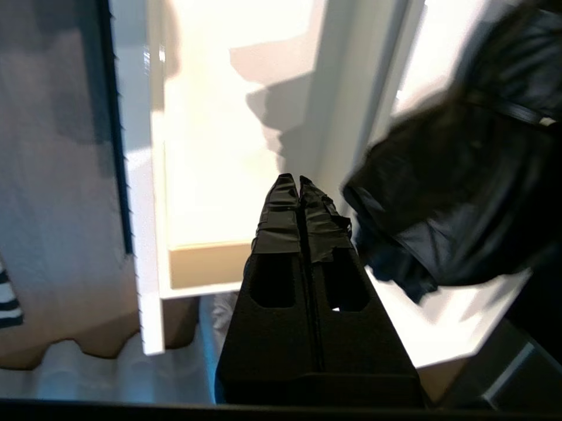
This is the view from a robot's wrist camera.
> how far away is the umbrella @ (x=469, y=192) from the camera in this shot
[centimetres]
approximately 24.9 cm
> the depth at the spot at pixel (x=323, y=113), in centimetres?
approximately 41.4 cm
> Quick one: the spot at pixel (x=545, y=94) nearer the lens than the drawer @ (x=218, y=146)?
yes
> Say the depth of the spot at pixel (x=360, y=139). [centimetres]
approximately 35.0 cm
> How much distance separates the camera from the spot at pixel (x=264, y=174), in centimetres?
approximately 43.6 cm
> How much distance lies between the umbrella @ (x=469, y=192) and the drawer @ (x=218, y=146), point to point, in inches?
approximately 9.6 in
